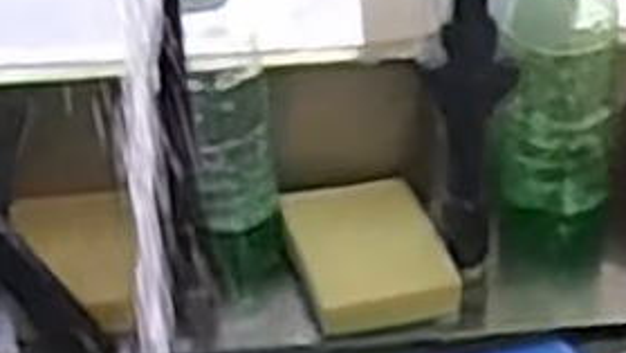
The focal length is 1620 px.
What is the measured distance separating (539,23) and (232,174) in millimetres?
184

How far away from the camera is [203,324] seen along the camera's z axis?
0.915 meters

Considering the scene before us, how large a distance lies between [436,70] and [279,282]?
174 millimetres

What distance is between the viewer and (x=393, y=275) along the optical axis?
34.23 inches

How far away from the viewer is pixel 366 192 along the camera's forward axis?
0.928 metres

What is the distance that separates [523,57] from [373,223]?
0.135 m

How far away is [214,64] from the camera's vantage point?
849 millimetres

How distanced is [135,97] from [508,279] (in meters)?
0.437

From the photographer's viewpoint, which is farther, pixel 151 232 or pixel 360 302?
pixel 360 302

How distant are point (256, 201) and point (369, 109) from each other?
0.352 feet

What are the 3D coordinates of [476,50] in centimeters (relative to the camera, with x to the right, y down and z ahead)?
(8.2, -6.3, 81.0)

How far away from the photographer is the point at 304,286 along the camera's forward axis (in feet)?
2.900

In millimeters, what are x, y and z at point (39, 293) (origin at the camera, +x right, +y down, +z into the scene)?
(-144, 62, 865)

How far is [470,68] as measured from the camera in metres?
0.812

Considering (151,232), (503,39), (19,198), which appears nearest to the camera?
(151,232)

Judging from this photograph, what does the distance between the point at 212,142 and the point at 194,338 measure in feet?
0.384

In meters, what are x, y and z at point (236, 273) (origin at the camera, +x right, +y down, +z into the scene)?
(-0.043, 0.054, 0.910)

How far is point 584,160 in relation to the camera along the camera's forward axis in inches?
34.42

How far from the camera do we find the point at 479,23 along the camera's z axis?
2.644 feet

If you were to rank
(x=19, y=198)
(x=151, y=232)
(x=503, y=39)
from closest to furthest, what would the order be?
(x=151, y=232)
(x=503, y=39)
(x=19, y=198)

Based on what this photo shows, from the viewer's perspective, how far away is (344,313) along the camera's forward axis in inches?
33.65

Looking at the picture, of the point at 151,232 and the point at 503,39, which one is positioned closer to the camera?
the point at 151,232
